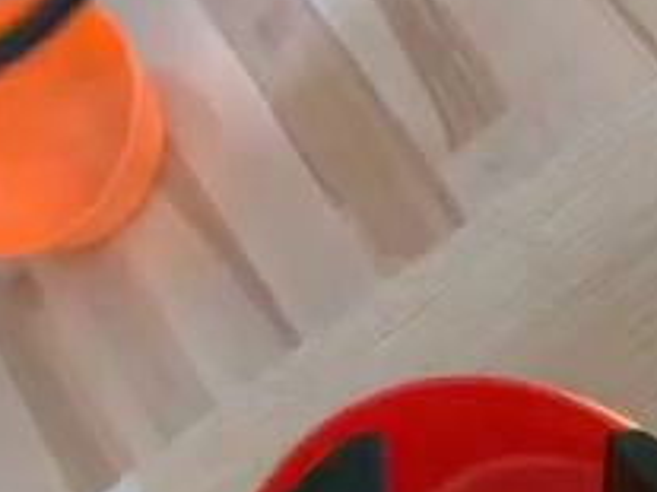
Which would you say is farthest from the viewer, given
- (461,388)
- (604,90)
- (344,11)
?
(344,11)

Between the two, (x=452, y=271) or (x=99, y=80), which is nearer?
(x=452, y=271)

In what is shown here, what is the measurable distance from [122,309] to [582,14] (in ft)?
0.78

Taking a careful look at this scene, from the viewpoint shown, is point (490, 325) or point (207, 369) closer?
point (490, 325)

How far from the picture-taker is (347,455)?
9.6 centimetres

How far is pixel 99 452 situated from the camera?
1.513 feet

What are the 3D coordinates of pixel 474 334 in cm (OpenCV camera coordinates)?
(3.8, 2.3, 26.5)

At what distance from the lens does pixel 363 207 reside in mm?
440

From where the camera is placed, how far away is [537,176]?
0.27 meters

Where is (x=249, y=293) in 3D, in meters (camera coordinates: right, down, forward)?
(-0.033, 0.021, 0.451)

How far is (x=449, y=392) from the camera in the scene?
0.21m

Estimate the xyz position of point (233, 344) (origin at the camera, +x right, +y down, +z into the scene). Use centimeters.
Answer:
(-4.0, 4.3, 44.9)

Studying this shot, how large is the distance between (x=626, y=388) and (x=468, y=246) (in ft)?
0.18

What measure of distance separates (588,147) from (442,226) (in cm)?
16.4

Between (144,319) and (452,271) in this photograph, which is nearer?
(452,271)

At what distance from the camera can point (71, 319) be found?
1.573ft

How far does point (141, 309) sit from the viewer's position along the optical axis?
468mm

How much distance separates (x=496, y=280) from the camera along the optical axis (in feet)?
0.87

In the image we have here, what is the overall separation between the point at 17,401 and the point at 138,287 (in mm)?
78

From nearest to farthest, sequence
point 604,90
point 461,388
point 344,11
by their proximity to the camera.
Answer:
point 461,388 → point 604,90 → point 344,11

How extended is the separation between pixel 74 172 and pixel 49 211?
0.81 inches

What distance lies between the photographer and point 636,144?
0.26 metres

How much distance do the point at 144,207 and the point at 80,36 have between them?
8.0 centimetres
